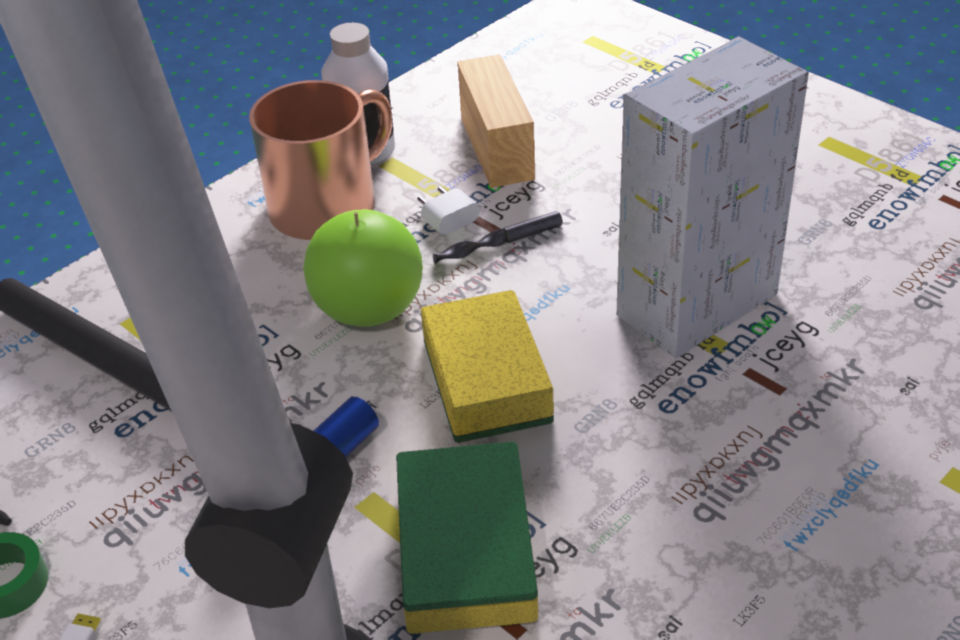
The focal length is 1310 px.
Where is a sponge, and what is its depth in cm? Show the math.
Location: (487, 366)
Endpoints: (436, 380), (537, 349)
Size in the image = √((537 − 436)² + (380 − 349)²) = 106 px
True size ≈ 6.9 cm
Distance from the camera = focal length × true size / size in the image = 1310 × 6.9 / 106 = 85.3 cm
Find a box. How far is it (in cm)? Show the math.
Location: (706, 192)
Endpoints: (677, 357), (721, 45)
Size in the image = √((721 − 677)² + (357 − 45)²) = 315 px
True size ≈ 20.6 cm
Distance from the camera = focal length × true size / size in the image = 1310 × 20.6 / 315 = 85.7 cm
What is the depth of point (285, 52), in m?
2.976
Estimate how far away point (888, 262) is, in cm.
94.7
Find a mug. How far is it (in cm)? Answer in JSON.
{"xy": [317, 165], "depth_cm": 95.2}
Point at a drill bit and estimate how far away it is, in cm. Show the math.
Location: (502, 236)
Endpoints: (433, 259), (561, 217)
Size in the image = √((561 − 433)² + (259 − 217)²) = 135 px
True size ≈ 10.4 cm
Distance from the camera = focal length × true size / size in the image = 1310 × 10.4 / 135 = 100.9 cm
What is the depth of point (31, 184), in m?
2.641
